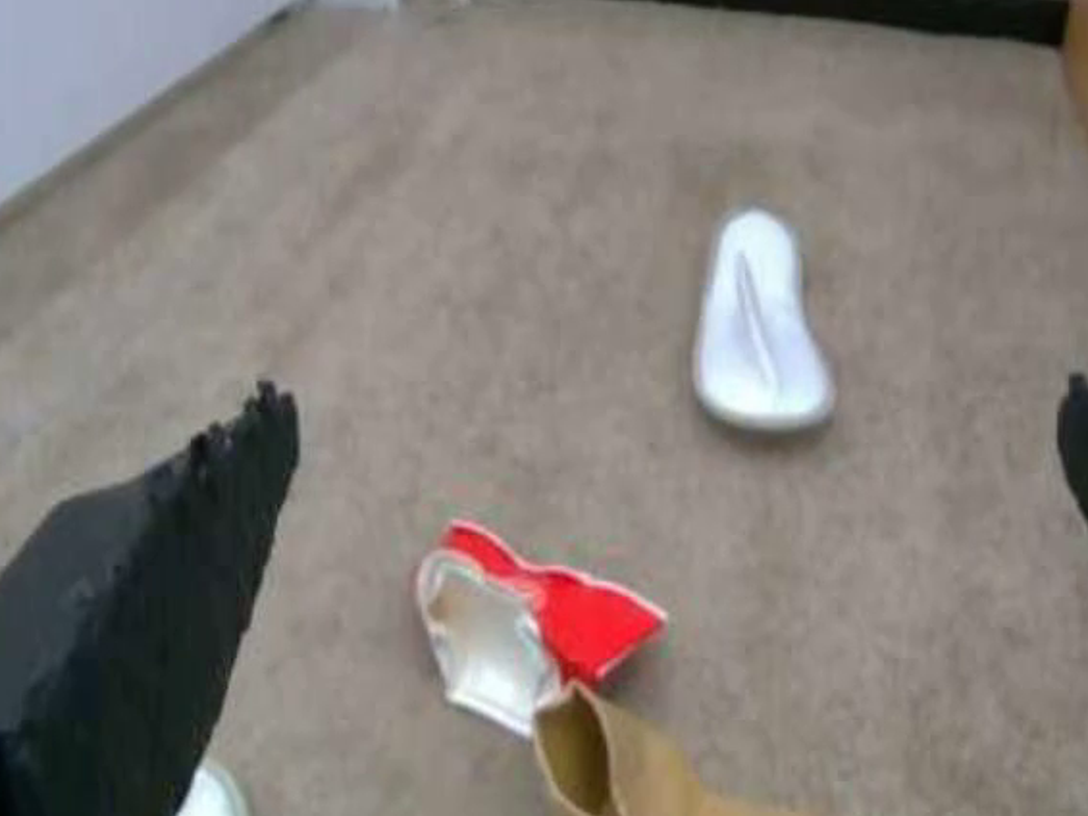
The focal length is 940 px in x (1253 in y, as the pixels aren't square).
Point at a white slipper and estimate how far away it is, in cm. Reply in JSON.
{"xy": [763, 382], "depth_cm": 73.5}
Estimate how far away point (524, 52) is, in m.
1.316
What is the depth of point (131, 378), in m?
0.797
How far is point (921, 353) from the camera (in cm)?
81.5
